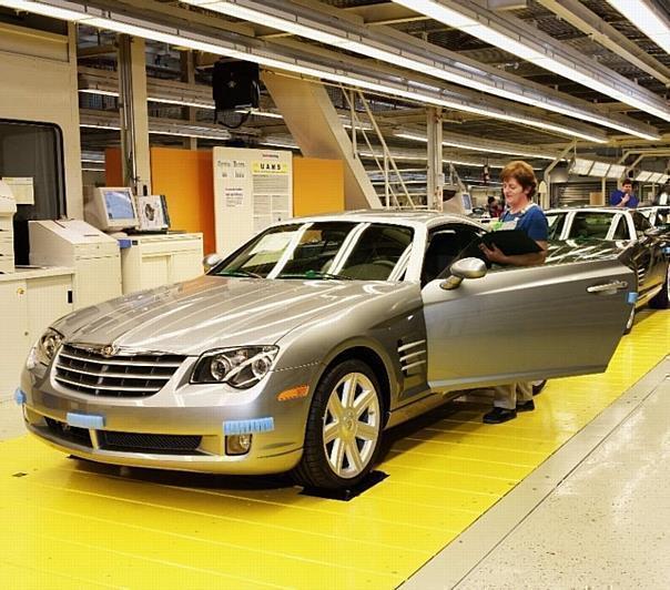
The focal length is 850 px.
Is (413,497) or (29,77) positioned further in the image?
(29,77)

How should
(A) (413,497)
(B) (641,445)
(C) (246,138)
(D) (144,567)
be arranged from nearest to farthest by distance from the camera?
1. (D) (144,567)
2. (A) (413,497)
3. (B) (641,445)
4. (C) (246,138)

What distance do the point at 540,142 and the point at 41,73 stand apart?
1932 centimetres

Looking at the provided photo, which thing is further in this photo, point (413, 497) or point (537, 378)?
point (537, 378)

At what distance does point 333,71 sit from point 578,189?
2711cm

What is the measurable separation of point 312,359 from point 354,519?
74 cm

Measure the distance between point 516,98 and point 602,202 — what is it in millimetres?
13756

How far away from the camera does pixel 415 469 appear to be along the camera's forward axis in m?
4.52

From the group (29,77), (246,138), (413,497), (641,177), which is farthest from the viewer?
(641,177)

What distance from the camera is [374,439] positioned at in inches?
166

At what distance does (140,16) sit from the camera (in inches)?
280

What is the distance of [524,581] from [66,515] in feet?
6.88

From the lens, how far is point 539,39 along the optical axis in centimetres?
866

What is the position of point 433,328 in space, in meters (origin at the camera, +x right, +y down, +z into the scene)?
(0.53, 0.18, 4.54)

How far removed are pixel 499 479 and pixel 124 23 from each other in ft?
15.9

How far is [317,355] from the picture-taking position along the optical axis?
150 inches

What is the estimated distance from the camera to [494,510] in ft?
12.7

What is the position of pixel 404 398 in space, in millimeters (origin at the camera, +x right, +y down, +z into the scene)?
(360, 539, 4398)

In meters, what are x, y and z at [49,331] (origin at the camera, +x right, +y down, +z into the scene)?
(-1.49, 0.19, 4.41)

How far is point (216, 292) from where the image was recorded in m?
4.59

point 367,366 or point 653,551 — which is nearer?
point 653,551

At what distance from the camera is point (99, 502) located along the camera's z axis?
4051mm

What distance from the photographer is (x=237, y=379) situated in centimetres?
367
